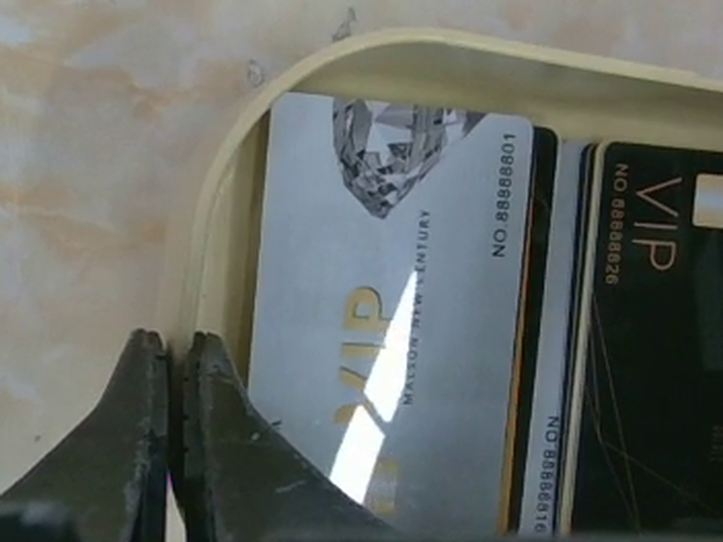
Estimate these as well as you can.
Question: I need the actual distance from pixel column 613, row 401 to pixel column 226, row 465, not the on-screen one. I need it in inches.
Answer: Approximately 5.2 inches.

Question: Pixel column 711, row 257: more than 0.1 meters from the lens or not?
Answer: yep

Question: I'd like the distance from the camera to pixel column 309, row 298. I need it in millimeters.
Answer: Roughly 174 millimeters.

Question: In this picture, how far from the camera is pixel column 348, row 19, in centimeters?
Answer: 21.1 centimeters.

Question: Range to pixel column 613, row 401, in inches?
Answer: Somewhere near 7.9 inches.

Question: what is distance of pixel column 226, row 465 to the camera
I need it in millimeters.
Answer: Looks like 85 millimeters.

